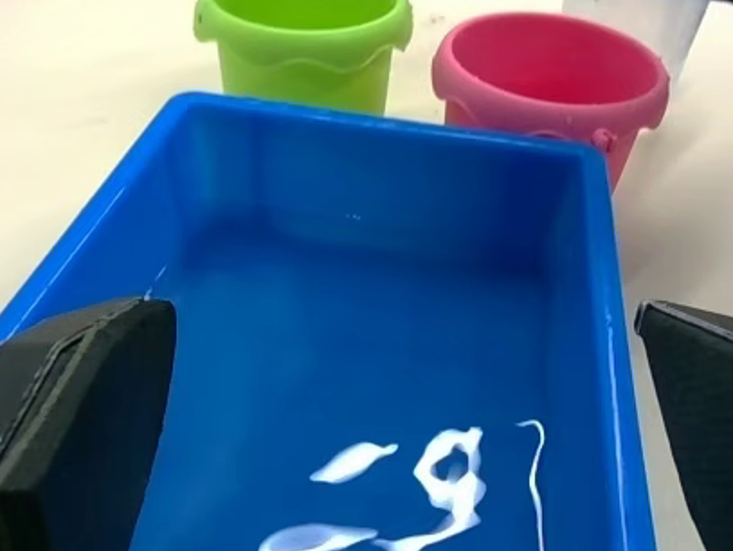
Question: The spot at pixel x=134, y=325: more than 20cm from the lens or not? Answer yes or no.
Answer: No

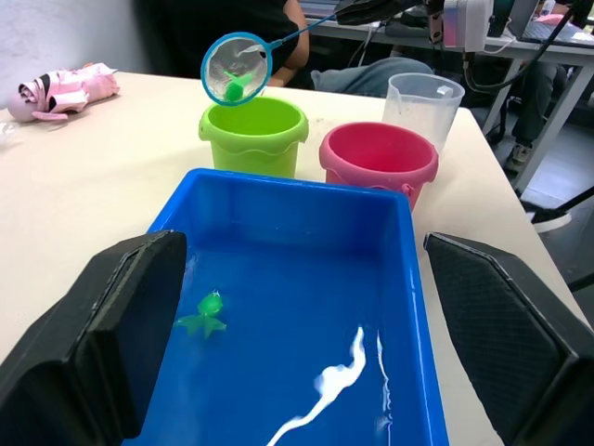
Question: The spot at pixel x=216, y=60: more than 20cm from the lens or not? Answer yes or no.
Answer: Yes

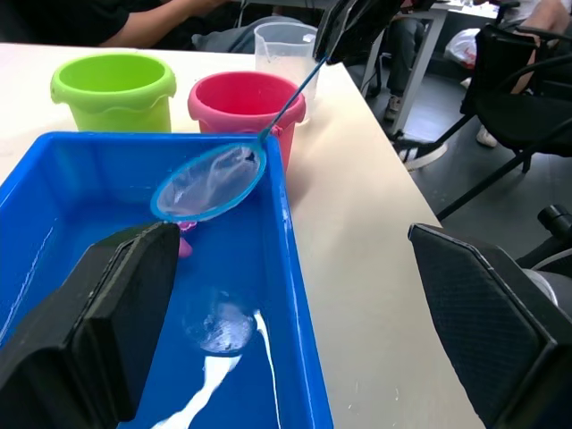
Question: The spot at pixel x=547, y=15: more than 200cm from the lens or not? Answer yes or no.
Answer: No

